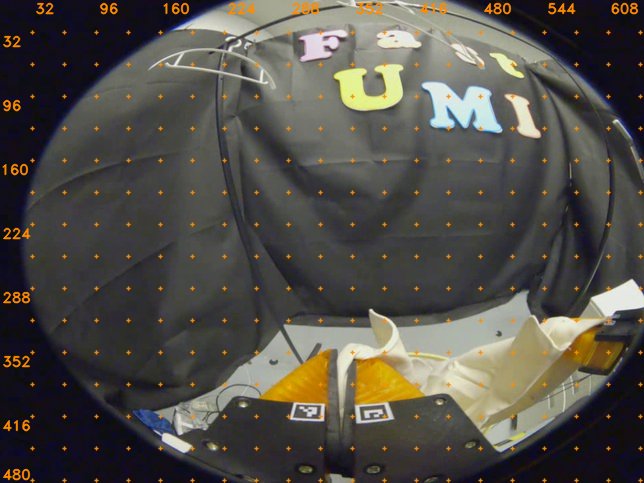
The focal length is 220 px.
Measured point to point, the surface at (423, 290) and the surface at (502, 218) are 601mm apart.
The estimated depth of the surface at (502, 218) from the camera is 774mm.
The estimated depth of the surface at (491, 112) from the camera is 616mm.
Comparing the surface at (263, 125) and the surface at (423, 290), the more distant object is the surface at (423, 290).
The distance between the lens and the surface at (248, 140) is 911mm.
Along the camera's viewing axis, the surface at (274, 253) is 1059mm out.
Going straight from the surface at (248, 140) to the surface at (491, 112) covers 1242mm.
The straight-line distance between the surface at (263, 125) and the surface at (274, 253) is 726mm.
